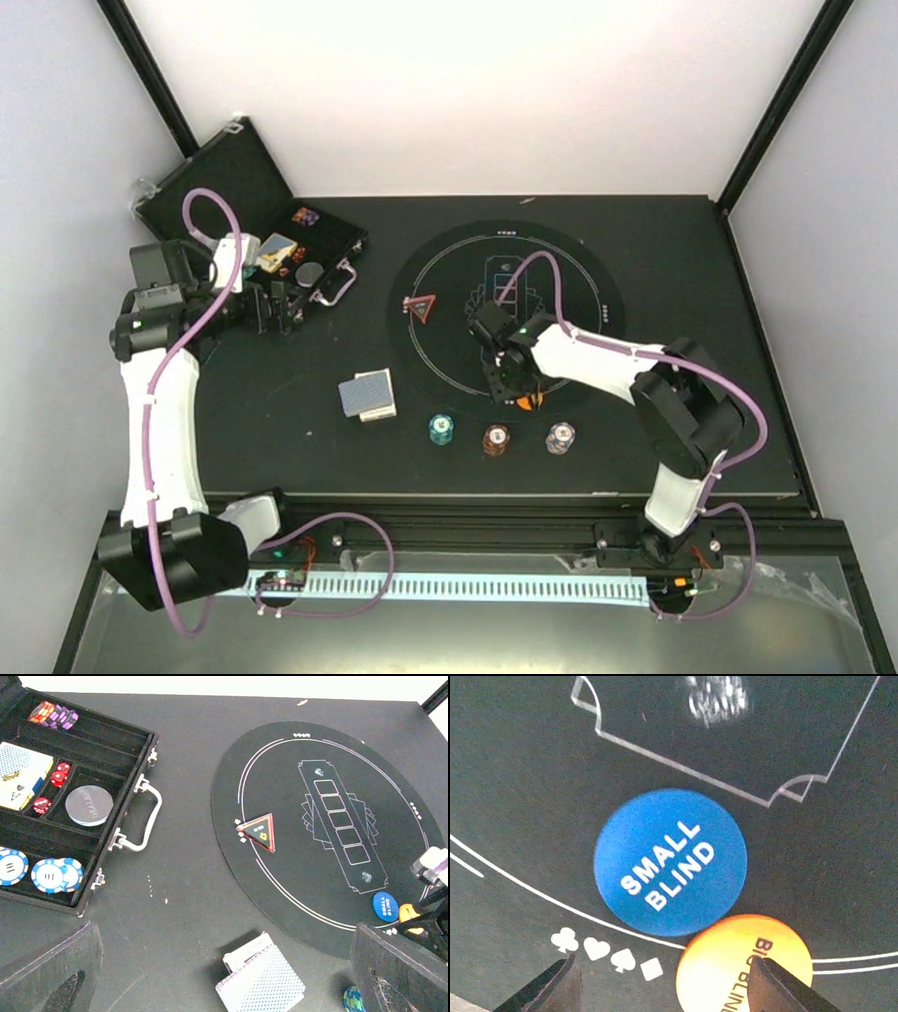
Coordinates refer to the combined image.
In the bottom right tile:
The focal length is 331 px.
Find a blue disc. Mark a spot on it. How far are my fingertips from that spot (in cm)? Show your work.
Where the fingertips would meet: pixel (664, 975), depth ~ 9.6 cm
Blue disc: pixel (671, 862), depth ~ 10.5 cm
Ahead = object depth - fingertip depth = 10.5 - 9.6 = 0.9 cm
Right of the fingertips ~ 0.2 cm
Down from the fingertips ~ -3.3 cm
Distance = sqrt(ahead**2 + right**2 + down**2) = sqrt(0.9**2 + 0.2**2 + (-3.3)**2) = 3.4 cm
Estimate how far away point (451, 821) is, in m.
0.104
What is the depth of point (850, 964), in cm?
12.1
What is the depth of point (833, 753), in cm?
10.2
